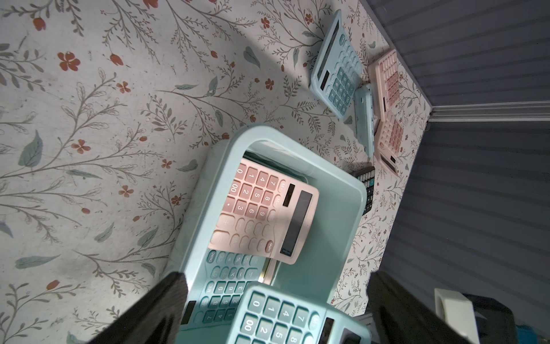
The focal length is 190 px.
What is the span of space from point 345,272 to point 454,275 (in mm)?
334

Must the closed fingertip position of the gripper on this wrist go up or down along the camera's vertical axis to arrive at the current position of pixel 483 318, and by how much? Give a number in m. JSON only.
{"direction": "down", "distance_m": 0.065}

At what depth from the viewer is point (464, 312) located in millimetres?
168

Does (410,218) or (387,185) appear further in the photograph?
(410,218)

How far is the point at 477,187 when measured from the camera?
22.97 inches

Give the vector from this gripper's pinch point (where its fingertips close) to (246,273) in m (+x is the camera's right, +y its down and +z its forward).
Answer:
(-0.043, 0.098, 0.205)

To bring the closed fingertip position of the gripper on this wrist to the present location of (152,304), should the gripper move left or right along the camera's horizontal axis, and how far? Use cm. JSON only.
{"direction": "left", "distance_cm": 4.6}

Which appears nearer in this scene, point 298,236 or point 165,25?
point 165,25

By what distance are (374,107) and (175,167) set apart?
0.448m

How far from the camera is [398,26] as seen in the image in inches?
18.10

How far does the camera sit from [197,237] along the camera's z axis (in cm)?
15.0

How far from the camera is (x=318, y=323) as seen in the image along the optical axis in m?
0.199

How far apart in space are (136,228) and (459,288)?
81.8cm

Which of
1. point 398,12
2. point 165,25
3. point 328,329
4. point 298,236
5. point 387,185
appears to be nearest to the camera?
point 328,329

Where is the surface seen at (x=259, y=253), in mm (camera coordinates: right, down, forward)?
(-22, 112, 280)

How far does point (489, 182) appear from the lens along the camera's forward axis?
0.568 metres

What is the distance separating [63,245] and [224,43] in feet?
0.988

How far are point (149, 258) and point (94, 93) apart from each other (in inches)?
7.93

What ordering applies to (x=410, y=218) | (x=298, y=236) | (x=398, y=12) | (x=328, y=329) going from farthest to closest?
1. (x=410, y=218)
2. (x=398, y=12)
3. (x=298, y=236)
4. (x=328, y=329)

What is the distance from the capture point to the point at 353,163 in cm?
47.9

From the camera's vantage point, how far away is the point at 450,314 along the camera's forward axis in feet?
0.565

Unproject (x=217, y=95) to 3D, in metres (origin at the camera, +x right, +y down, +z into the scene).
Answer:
(-0.081, -0.101, 0.275)

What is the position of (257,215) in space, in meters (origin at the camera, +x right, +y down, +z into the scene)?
(-0.024, 0.057, 0.268)

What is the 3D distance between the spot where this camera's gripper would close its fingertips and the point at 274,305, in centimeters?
12.9

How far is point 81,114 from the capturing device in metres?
0.205

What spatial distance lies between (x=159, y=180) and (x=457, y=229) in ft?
2.649
